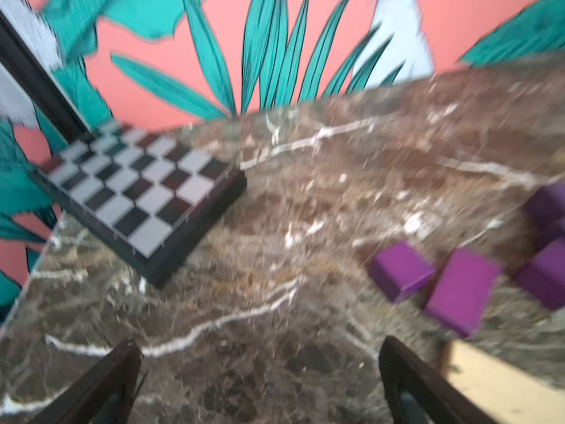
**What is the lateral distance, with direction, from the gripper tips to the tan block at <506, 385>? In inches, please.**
Around 5.6 inches right.

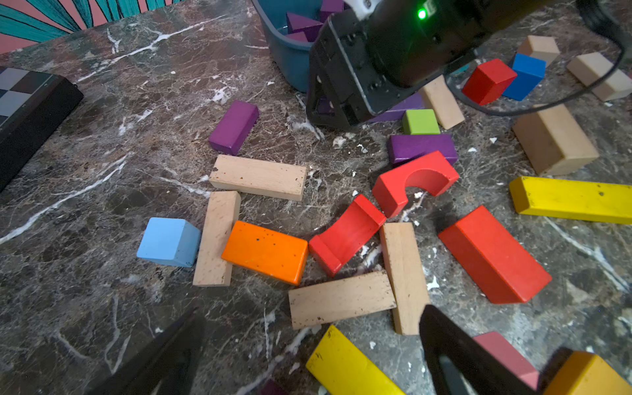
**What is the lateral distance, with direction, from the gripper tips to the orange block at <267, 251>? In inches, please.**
Around 1.3 inches left.

